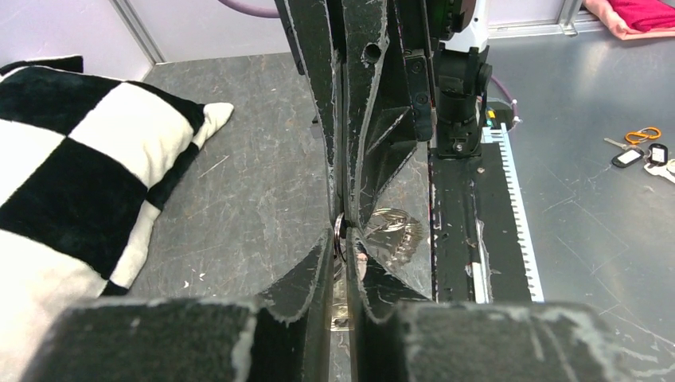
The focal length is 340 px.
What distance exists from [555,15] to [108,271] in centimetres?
97.0

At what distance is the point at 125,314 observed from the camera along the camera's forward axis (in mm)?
33

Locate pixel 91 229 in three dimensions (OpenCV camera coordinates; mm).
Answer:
(-337, 50, 457)

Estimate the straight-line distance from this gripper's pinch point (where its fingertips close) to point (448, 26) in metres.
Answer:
0.216

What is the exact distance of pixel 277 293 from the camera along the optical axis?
8.0cm

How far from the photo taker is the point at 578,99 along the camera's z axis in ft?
1.973

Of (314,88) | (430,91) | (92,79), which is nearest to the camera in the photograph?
(314,88)

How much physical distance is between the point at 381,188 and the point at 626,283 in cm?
41.2

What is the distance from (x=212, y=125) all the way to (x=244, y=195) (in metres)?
0.196

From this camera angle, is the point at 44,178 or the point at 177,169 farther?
the point at 177,169

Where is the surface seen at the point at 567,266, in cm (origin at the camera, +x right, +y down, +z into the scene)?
(28.5, 9.4, 43.2)

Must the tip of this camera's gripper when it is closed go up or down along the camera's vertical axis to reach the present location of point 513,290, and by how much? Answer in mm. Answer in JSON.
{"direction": "down", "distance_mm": 104}

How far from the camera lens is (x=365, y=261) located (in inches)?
4.06

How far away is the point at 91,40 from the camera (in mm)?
765

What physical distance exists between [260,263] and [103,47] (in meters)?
0.689

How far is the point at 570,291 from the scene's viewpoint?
41.3 cm

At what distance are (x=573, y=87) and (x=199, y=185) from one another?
70.2 centimetres

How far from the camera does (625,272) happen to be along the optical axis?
1.366 feet

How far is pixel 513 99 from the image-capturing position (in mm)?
621

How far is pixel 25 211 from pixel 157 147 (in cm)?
19.8

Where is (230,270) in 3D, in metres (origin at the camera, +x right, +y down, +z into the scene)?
(-0.165, 0.115, 0.505)

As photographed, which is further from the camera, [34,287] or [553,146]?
[553,146]

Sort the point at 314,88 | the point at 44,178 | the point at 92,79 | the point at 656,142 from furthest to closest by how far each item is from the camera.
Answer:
1. the point at 92,79
2. the point at 656,142
3. the point at 44,178
4. the point at 314,88

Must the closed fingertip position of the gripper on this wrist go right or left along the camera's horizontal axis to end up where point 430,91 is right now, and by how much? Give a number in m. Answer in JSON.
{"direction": "right", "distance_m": 0.050}

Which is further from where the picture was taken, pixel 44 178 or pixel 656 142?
pixel 656 142

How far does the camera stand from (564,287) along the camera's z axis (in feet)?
1.367

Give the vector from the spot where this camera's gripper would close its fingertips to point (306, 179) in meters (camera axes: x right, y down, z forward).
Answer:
(-0.061, -0.040, 0.440)
